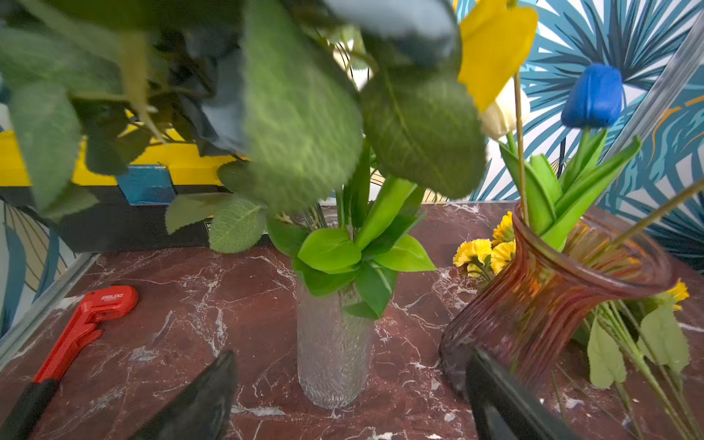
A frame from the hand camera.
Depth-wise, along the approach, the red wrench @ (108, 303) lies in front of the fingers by 0.18 m.
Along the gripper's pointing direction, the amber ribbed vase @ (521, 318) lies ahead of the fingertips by 0.09 m.
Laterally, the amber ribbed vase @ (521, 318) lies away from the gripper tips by 0.15 m to the right.
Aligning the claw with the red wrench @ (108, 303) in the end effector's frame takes 0.32 m to the left and 0.15 m down.
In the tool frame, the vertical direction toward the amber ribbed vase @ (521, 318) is down.
